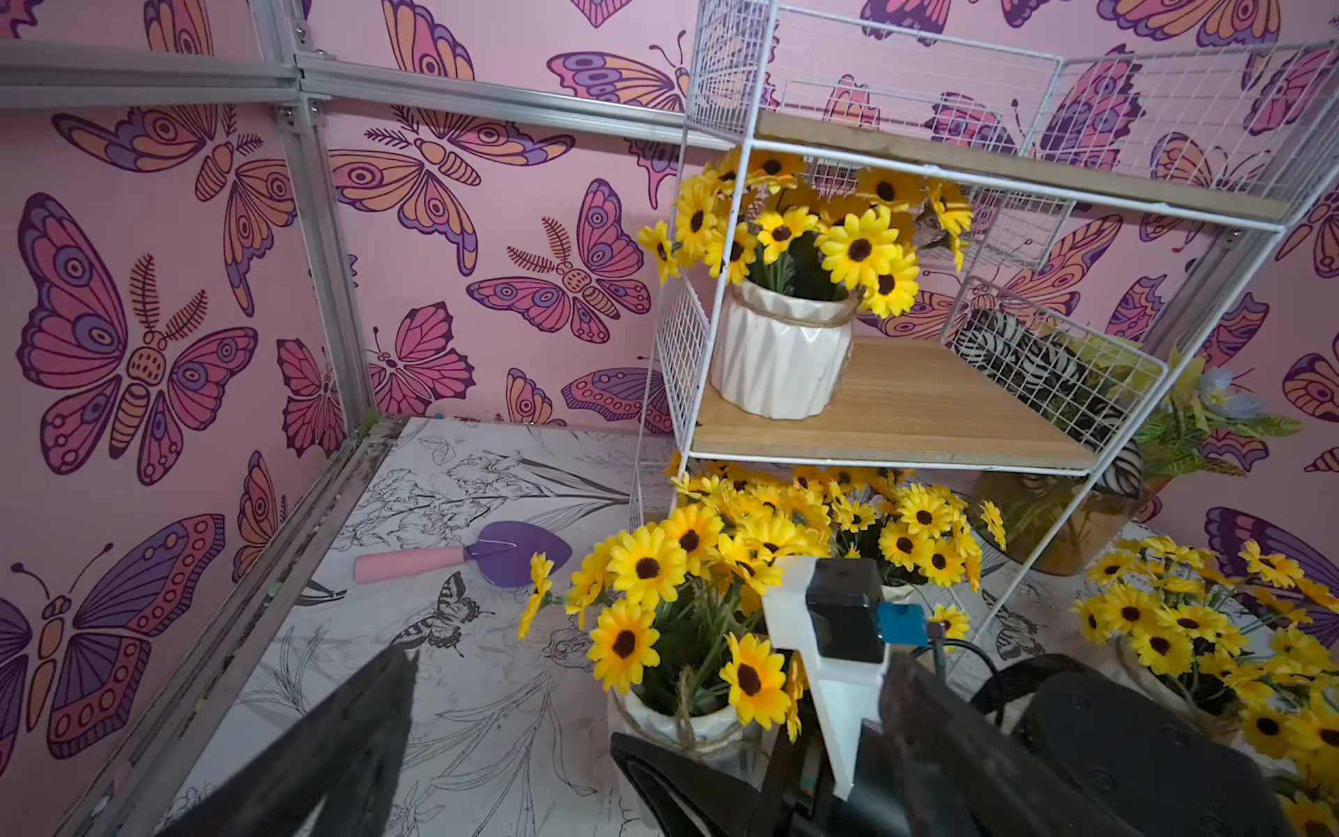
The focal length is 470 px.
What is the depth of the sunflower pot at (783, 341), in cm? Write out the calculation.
Real size ≈ 7.8 cm
Opposite edges: (770, 418), (791, 296)
Size in pixels = sqrt((791 - 770)^2 + (418 - 296)^2) = 124 px
Distance from the camera = focal length * real size / size in pixels = 470 * 7.8 / 124 = 29.6 cm
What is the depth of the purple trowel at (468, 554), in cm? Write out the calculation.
Real size ≈ 19.5 cm
Opposite edges: (373, 554), (570, 554)
Size in pixels = 570 - 373 = 197 px
Distance from the camera = focal length * real size / size in pixels = 470 * 19.5 / 197 = 46.5 cm
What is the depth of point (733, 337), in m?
0.321
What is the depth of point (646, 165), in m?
0.579
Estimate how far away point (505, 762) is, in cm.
36.0
